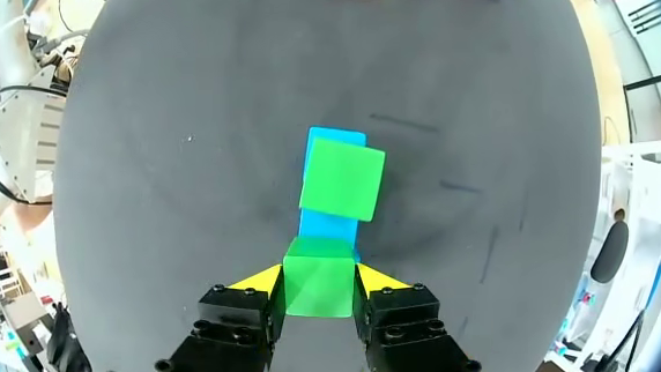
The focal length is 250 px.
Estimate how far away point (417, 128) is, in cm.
15.4
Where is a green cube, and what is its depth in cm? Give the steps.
Pixel: (344, 172)
Opposite edges: (307, 171), (378, 186)
Size in pixels = sqrt((378 - 307)**2 + (186 - 171)**2) = 73 px
True size ~ 2.9 cm
Distance = focal length * true size / size in pixels = 250 * 2.9 / 73 = 9.9 cm
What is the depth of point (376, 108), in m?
0.154
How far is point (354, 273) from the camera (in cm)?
9.3
